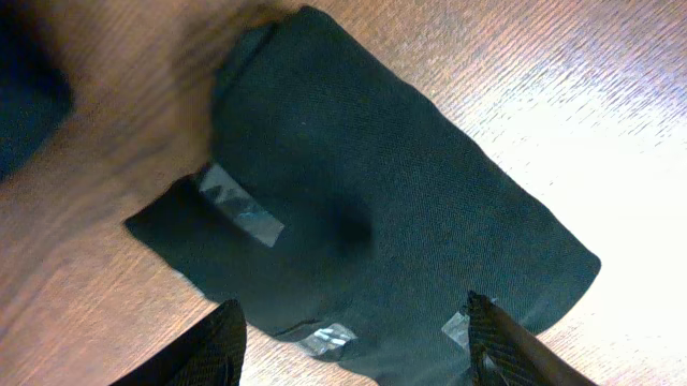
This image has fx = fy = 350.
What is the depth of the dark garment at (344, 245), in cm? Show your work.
Real size ≈ 12.1 cm
Edges: (270, 335), (449, 122)
Apparent size = √((449 − 270)² + (335 − 122)²) = 278 px
Distance from the camera = focal length × real size ÷ apparent size = 350 × 12.1 ÷ 278 = 15.2 cm
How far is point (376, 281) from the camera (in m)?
0.150
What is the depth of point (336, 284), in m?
0.149
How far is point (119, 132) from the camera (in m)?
0.176
